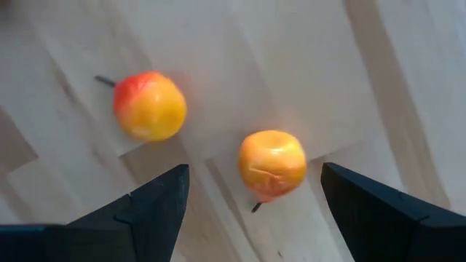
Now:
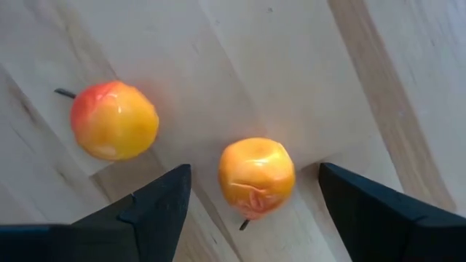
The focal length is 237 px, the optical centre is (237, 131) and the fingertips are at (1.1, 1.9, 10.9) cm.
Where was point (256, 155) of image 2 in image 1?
[273, 145]
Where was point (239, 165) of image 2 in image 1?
[258, 153]
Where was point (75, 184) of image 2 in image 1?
[106, 162]
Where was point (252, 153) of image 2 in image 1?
[269, 143]
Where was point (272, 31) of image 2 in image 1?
[294, 32]
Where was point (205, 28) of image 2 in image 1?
[234, 27]
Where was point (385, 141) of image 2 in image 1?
[389, 140]
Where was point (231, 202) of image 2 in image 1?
[249, 185]
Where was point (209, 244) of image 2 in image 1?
[222, 225]
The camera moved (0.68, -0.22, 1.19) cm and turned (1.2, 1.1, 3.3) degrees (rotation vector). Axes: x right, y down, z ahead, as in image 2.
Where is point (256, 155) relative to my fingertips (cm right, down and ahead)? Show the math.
Same point in image 1: (273, 145)
Lens distortion: small
With the camera's turn undone = (273, 145) rotated by (-1.2, -1.1, -3.3) degrees = (269, 148)
Parallax in x = 269 - 256 = 13 px
Pixels from centre = 269 - 237 = 32 px
Depth = (focal length * move right - pixels from centre * move ahead) / parallax = (237 * 0.68 - 32 * 1.19) / 13 = (161.16 - 38.08) / 13 = 123.08 / 13 = 9.5 cm
Right of the camera = (x - centre x) * depth / focal length = (256 - 237) * 9.5 / 237 = 0.8 cm
Down from the camera = (y - centre y) * depth / focal length = (155 - 131) * 9.5 / 237 = 1.0 cm
From the fingertips = (right, down, depth) - fingertips = (0.8, 1.0, 9.5) - (1.1, 1.9, 10.9) = (-0.3, -0.9, -1.4) cm
Between the fingers? maybe
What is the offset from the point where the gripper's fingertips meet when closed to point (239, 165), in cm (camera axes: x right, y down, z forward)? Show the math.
Same point in image 1: (258, 153)
Lens distortion: small
With the camera's turn undone = (258, 153) rotated by (-1.2, -1.1, -3.3) degrees = (255, 157)
Parallax in x = 255 - 239 = 16 px
Pixels from centre = 255 - 237 = 18 px
Depth = (focal length * move right - pixels from centre * move ahead) / parallax = (237 * 0.68 - 18 * 1.19) / 16 = (161.16 - 21.42) / 16 = 139.74 / 16 = 8.7 cm
Right of the camera = (x - centre x) * depth / focal length = (239 - 237) * 8.7 / 237 = 0.1 cm
Down from the camera = (y - centre y) * depth / focal length = (165 - 131) * 8.7 / 237 = 1.2 cm
From the fingertips = (right, down, depth) - fingertips = (0.1, 1.2, 8.7) - (1.1, 1.9, 10.9) = (-1.0, -0.7, -2.2) cm
Between the fingers? maybe
